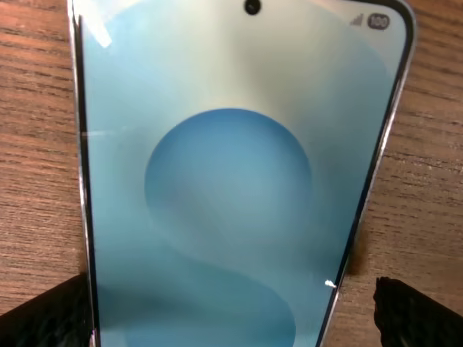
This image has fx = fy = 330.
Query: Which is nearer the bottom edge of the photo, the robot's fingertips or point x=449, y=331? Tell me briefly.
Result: Point x=449, y=331 is nearer the bottom of the photo than the robot's fingertips.
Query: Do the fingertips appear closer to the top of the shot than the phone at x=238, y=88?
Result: No.
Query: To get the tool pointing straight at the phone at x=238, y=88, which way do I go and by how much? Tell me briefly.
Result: Just 0.0 inches right and 2.3 inches up.
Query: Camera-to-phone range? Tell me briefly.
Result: Estimated at 2.9 inches.
